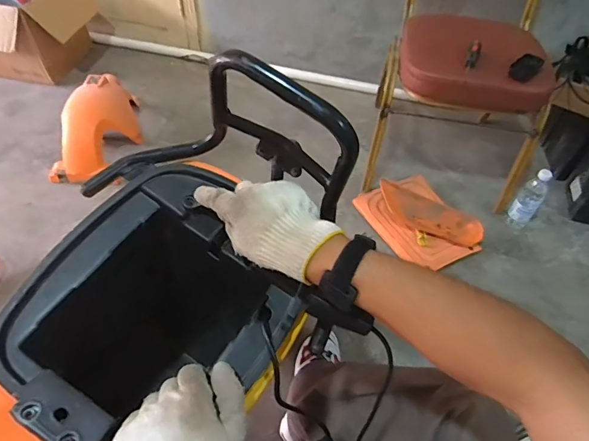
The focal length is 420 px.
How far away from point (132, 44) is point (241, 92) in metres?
0.558

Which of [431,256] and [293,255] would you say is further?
[431,256]

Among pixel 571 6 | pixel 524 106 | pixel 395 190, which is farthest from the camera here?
pixel 571 6

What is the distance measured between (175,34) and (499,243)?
155.2 cm

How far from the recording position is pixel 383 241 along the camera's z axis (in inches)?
50.58

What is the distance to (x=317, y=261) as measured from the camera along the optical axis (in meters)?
0.384

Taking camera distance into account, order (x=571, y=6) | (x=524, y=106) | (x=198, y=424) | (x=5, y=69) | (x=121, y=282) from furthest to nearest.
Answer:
1. (x=5, y=69)
2. (x=571, y=6)
3. (x=524, y=106)
4. (x=121, y=282)
5. (x=198, y=424)

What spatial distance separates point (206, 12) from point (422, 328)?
1.715m

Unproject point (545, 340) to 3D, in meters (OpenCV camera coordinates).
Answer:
(0.183, 0.088, 0.297)

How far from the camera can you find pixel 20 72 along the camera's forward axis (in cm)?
163.9

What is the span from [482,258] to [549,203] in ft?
1.346

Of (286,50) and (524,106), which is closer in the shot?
(524,106)

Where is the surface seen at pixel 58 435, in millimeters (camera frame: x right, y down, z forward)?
(-205, 188, 375)

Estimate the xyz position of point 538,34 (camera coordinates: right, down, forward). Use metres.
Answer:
(0.955, -0.729, 1.602)

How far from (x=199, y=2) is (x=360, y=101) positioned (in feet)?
2.459

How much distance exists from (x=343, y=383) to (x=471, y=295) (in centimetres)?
46.7

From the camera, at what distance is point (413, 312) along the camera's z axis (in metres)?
0.347

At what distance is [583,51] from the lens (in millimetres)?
1416

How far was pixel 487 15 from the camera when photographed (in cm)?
140.6

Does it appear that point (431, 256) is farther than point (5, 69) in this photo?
No

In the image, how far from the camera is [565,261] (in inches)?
47.74

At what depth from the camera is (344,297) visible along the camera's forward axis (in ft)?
1.233

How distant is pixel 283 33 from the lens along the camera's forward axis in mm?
1717
